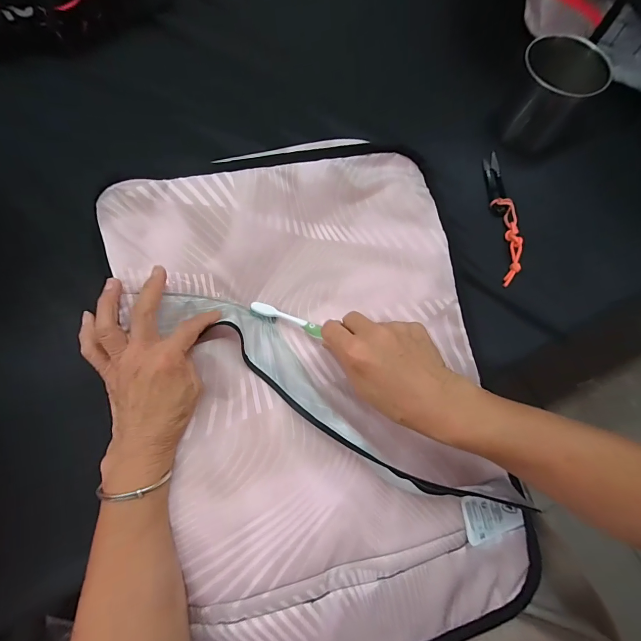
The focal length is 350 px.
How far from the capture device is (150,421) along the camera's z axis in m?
0.291

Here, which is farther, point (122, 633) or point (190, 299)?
point (190, 299)

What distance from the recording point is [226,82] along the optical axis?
1.739 feet

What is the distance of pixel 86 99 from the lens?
49.7 centimetres

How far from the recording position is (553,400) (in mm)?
1143

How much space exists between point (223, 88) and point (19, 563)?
2.232 ft

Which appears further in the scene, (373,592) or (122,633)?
(373,592)

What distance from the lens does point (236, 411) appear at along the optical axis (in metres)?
0.349

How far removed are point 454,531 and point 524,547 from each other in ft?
0.280

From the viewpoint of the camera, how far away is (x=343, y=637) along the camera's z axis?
0.956 feet

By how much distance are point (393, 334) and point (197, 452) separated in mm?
210

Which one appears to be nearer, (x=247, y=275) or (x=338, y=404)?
(x=338, y=404)

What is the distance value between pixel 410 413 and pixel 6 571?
48.6 cm

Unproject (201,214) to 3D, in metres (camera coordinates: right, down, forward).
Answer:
(-0.126, -0.112, 0.365)

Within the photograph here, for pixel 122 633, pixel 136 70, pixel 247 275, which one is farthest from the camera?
pixel 136 70

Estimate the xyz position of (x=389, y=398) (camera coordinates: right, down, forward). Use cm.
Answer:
(5.5, 6.2, 27.5)

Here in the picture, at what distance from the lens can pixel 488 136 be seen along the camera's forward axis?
0.510 metres

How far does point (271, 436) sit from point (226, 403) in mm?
58

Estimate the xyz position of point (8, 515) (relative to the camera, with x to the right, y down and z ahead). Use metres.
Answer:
(-0.360, 0.224, 0.398)

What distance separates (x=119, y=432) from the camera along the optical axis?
0.297 meters

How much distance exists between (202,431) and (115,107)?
47.9cm

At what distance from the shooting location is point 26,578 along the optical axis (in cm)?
40.8

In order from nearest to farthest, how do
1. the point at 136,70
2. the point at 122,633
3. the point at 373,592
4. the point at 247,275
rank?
the point at 122,633
the point at 373,592
the point at 247,275
the point at 136,70
